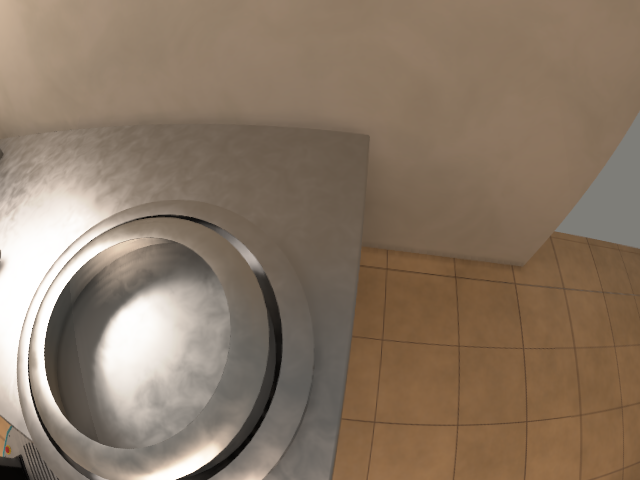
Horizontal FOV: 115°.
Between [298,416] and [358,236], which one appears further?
[358,236]

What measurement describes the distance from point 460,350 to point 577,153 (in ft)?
3.346

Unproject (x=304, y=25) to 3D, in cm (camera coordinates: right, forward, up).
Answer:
(-4.6, 80.2, 63.6)

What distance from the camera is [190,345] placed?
1.830ft

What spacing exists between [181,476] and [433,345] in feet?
4.169

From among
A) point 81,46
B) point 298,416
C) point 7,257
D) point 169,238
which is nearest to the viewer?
point 298,416

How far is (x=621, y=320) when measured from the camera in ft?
4.488

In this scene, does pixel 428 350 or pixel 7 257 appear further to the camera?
pixel 428 350

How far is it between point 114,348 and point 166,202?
344mm

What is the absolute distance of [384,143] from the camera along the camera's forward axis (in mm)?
1130

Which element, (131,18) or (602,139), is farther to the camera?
(602,139)

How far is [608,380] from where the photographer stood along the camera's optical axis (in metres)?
1.170

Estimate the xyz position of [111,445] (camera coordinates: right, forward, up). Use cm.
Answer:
(-39.5, 42.7, -38.9)

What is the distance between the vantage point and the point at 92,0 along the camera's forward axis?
2.293 ft

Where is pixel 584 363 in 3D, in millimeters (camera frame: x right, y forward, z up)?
(1463, 1251, -683)

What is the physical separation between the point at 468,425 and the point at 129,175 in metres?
1.635

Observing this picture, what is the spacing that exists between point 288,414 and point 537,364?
4.865 ft

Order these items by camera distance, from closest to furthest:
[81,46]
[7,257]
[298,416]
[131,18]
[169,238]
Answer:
[298,416]
[169,238]
[7,257]
[131,18]
[81,46]

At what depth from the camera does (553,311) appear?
144.4 centimetres

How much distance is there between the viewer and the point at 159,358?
53.8cm

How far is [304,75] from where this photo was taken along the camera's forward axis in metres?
0.948

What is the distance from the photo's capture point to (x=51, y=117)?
3.801ft

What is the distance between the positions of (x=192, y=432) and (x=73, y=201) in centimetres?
82.3
